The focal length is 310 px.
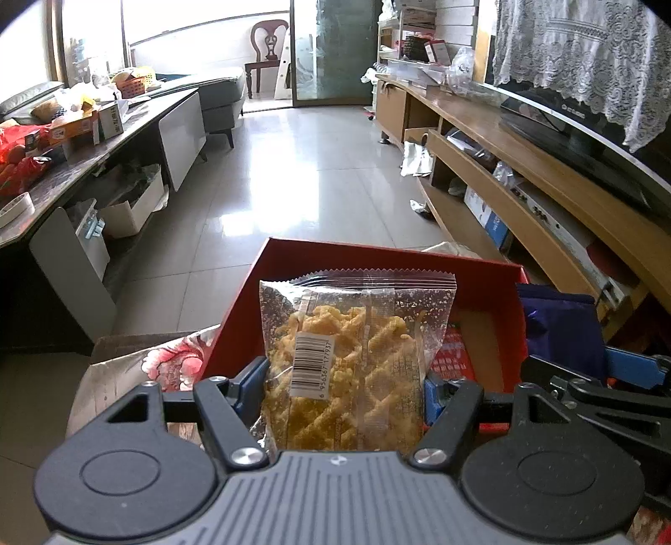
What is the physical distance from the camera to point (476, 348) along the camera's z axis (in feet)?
0.98

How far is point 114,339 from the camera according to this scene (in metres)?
0.33

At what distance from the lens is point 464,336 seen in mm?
312

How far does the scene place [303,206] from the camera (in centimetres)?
103.9

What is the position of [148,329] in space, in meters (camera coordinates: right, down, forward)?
(-0.454, 0.091, 0.645)

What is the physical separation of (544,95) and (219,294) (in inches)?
37.76

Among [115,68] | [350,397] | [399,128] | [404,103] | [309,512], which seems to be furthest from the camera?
[115,68]

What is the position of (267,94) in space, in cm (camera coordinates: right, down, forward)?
(-73.3, -202.7, 270.0)

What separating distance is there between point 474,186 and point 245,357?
1.918 feet

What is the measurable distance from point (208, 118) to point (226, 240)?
868 millimetres

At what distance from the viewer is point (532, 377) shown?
137 millimetres

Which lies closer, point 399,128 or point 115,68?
point 399,128

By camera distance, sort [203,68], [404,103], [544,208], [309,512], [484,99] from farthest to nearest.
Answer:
1. [203,68]
2. [404,103]
3. [484,99]
4. [544,208]
5. [309,512]

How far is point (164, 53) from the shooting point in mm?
2240

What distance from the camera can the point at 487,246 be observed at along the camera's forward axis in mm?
689

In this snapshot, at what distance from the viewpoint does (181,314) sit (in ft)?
2.25

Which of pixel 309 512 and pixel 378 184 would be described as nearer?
pixel 309 512

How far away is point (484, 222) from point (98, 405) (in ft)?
2.77

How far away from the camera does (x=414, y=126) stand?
3.679ft

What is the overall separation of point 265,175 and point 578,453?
1334mm

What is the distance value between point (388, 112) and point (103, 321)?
137.9cm

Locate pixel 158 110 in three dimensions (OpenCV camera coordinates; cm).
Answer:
(-60.5, -60.8, 78.9)

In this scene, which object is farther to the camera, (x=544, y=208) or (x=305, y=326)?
(x=544, y=208)
